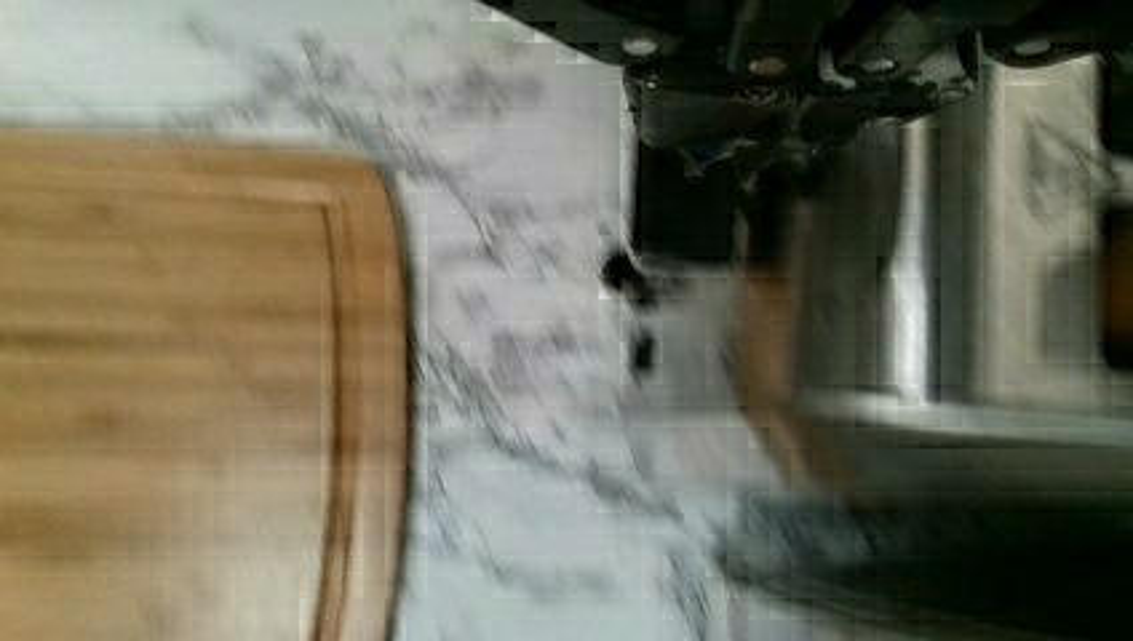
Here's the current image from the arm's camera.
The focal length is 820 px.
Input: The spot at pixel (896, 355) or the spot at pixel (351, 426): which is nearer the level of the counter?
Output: the spot at pixel (351, 426)
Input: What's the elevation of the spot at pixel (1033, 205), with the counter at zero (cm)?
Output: 18.5 centimetres
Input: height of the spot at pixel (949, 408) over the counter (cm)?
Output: 17.8 centimetres
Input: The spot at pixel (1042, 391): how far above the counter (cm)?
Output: 18.3 centimetres
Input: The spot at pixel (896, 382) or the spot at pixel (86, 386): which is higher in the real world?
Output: the spot at pixel (896, 382)
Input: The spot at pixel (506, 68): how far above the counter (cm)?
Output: 0.0 centimetres
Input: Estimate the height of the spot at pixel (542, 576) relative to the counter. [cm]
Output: 0.0 centimetres
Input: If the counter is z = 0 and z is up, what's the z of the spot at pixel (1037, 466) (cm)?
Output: 17.7 centimetres
